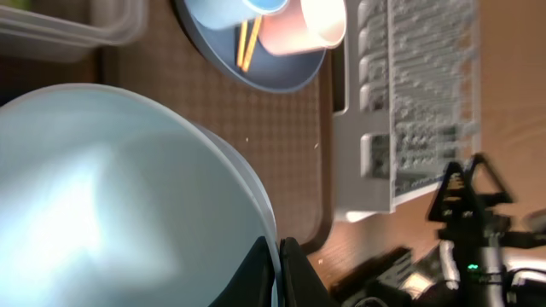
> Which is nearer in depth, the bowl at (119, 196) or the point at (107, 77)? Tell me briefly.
The bowl at (119, 196).
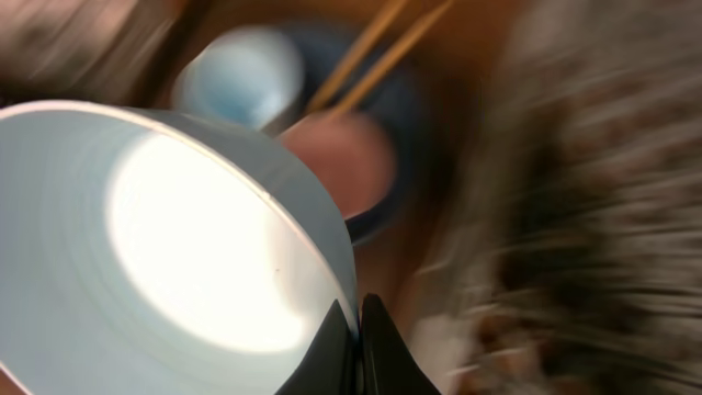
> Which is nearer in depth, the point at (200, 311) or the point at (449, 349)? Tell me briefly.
The point at (200, 311).
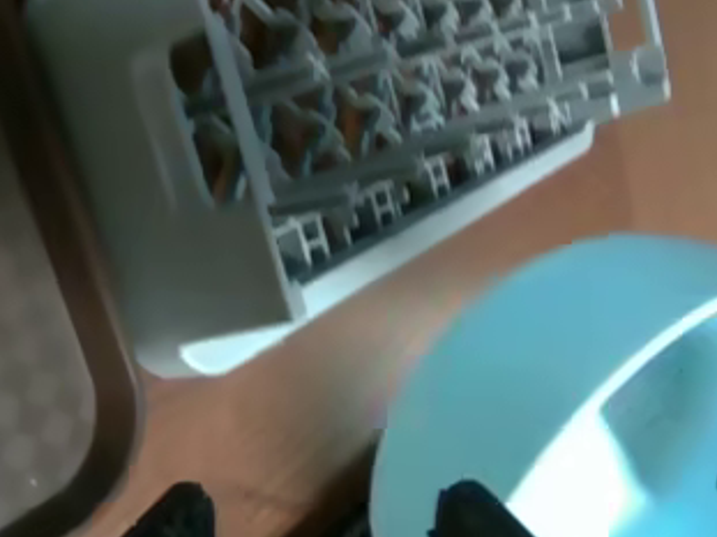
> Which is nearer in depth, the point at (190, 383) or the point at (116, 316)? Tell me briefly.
The point at (116, 316).
